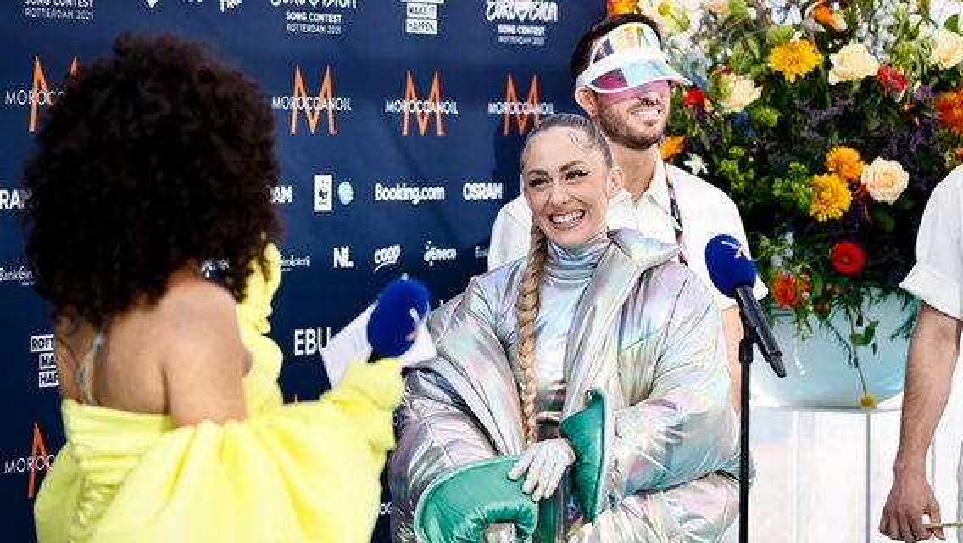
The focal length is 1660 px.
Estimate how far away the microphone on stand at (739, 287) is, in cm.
350.6
